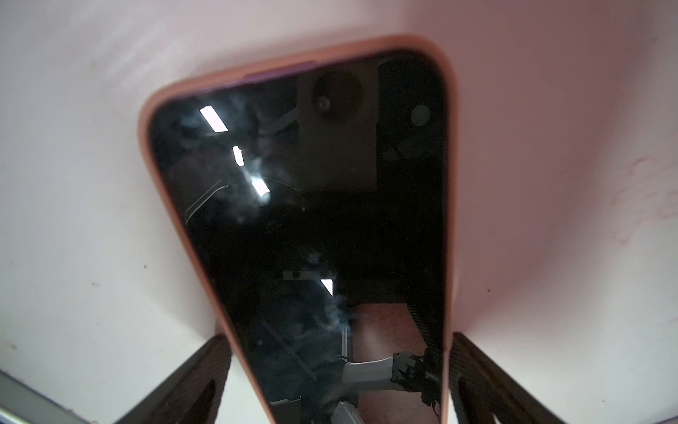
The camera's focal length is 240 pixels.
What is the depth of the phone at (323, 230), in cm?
7.7
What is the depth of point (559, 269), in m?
0.087
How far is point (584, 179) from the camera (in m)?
0.073
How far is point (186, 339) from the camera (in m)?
0.095
